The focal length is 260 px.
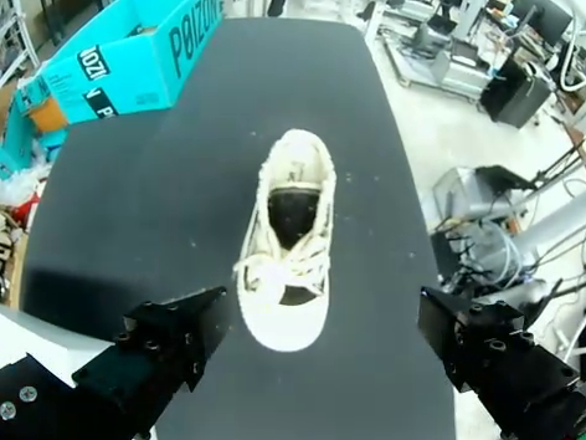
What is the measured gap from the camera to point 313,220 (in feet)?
0.832

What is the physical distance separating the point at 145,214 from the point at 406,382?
40.1 centimetres

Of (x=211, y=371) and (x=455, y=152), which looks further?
(x=455, y=152)

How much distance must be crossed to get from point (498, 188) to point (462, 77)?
122.7cm

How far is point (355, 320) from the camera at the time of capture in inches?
11.49

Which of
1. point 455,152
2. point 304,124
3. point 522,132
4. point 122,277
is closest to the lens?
point 122,277

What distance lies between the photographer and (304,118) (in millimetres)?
416

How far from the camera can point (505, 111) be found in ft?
5.040

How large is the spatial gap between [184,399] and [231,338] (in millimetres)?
102

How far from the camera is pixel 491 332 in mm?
58

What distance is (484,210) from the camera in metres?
0.907

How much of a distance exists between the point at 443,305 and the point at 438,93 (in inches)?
88.88

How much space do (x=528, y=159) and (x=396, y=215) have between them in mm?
2326

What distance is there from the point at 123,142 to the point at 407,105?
177.9 cm

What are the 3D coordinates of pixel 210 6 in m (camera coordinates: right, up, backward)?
(-0.217, 0.497, -0.451)

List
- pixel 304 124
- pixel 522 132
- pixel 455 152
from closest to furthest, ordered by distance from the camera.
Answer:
pixel 304 124
pixel 455 152
pixel 522 132

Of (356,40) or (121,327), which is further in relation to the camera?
(356,40)

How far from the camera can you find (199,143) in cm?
37.6

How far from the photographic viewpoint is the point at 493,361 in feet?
0.158

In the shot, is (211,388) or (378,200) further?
(378,200)

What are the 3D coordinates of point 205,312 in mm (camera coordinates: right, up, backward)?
(-32, -33, -87)

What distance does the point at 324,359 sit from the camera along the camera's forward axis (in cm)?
26.9

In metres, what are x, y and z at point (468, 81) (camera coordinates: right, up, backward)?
(1.404, 1.113, -1.556)
